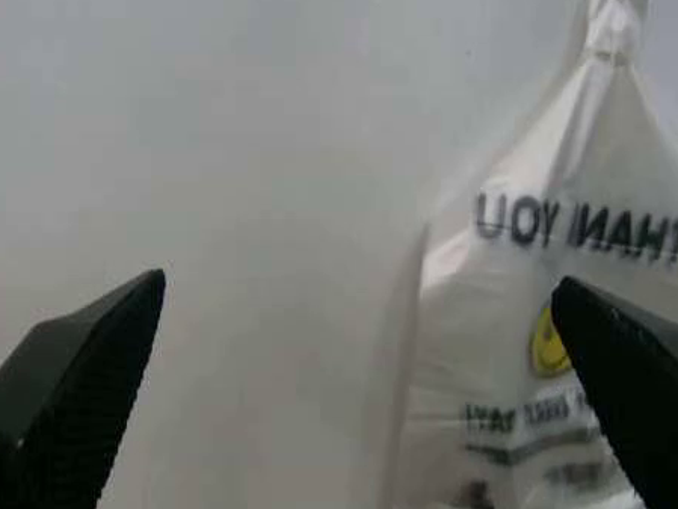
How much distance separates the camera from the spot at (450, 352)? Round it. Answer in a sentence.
That's 45 centimeters.
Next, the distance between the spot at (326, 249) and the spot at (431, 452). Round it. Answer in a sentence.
They're about 18 centimeters apart.
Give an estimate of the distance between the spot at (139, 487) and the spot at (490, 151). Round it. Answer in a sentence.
It comes to 42 centimeters.
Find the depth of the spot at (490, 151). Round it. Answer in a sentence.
That's 46 centimeters.
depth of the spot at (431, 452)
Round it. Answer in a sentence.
The camera is 46 centimeters from the spot at (431, 452).
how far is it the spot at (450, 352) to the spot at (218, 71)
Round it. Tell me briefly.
Around 27 centimeters, point to point.
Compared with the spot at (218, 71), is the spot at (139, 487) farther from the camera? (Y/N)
Y
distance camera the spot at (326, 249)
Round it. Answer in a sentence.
Its depth is about 46 centimeters.
